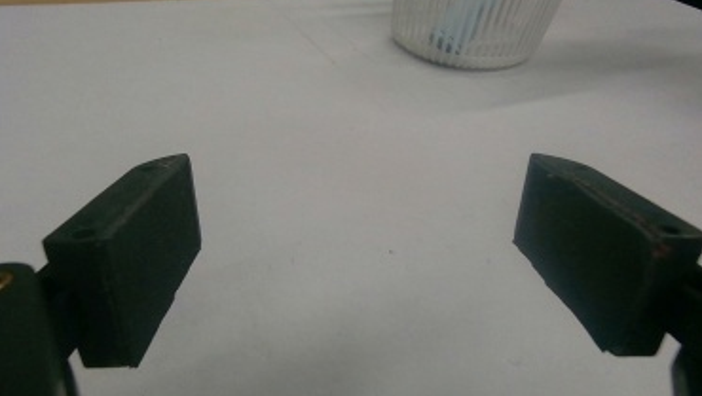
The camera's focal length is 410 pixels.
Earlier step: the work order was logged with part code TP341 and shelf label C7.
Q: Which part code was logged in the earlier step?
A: The part code logged was TP341.
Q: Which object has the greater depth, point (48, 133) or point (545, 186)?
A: point (48, 133)
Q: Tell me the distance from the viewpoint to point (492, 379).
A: ~14.1cm
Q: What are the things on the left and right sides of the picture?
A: They are the dark jaws of a gripper.
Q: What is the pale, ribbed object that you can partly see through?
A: A basket or similar container
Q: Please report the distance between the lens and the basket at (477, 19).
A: ~29.3cm
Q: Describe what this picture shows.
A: An open gripper with two dark jaws is over a mostly empty white surface, with a pale ribbed container holding something light blue near the top edge.
